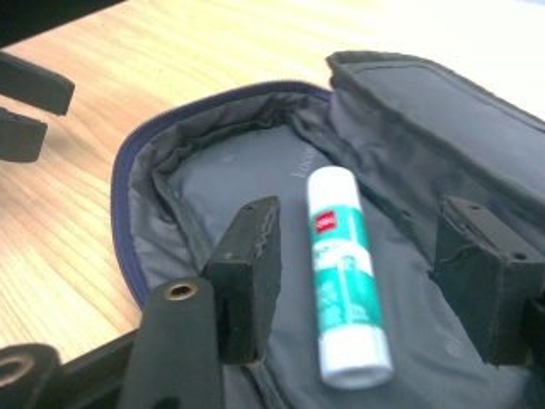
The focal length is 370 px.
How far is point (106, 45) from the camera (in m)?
0.363
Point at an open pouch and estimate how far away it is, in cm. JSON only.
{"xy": [223, 183], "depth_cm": 21.1}
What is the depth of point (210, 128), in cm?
22.5
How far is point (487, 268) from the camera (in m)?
0.075
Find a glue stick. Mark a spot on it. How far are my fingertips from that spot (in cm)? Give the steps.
Where the fingertips would meet: at (357, 225), depth ≈ 11.2 cm
Glue stick: at (344, 282), depth ≈ 14.3 cm
Ahead = object depth - fingertip depth = 14.3 - 11.2 = 3.1 cm
Right of the fingertips ≈ -0.2 cm
Down from the fingertips ≈ 2.4 cm
Total distance = sqrt(ahead^2 + right^2 + down^2) = sqrt(3.1^2 + (-0.2)^2 + 2.4^2) = 3.9 cm
